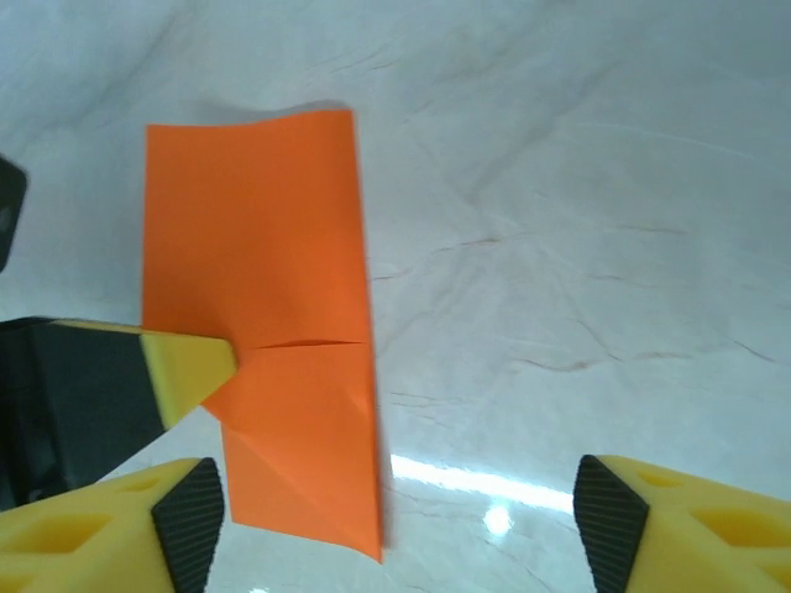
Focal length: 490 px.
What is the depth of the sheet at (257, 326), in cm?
23.8
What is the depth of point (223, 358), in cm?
19.9
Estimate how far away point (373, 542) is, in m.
0.213
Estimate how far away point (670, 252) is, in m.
0.153
